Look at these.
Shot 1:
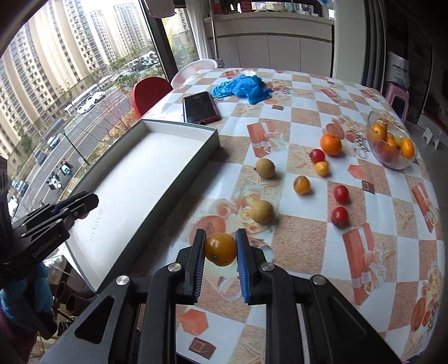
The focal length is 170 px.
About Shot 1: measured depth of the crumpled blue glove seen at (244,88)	34.7 centimeters.
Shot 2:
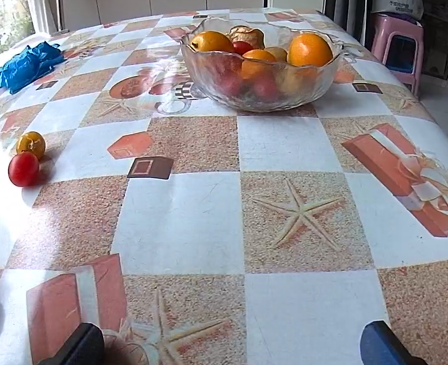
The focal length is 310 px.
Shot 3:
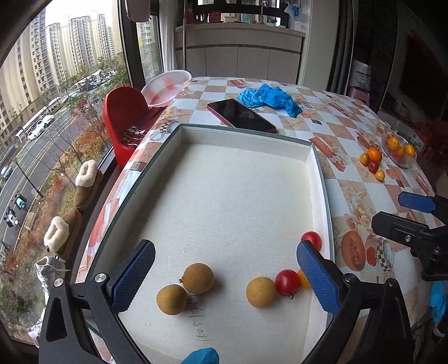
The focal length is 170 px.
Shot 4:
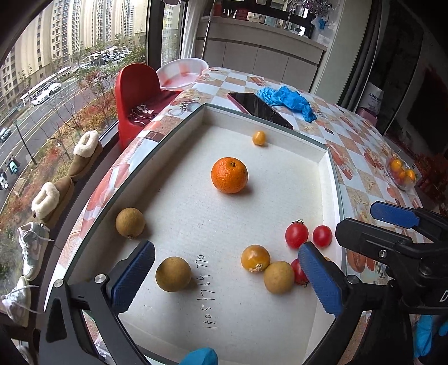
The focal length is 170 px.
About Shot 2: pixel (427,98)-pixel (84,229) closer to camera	Pixel (84,229).
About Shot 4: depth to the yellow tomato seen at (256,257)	12.5 centimeters.
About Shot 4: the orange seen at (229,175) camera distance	16.2 centimeters.
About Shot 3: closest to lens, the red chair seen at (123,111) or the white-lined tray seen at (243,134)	The white-lined tray.
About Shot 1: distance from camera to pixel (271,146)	26.5 centimeters.
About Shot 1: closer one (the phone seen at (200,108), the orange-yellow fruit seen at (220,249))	The orange-yellow fruit.
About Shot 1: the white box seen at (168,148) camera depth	30.5 centimeters.
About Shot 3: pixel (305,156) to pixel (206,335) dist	26.3 centimeters.
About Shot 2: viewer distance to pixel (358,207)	15.3 centimeters.
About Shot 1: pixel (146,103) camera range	85.6 centimeters.
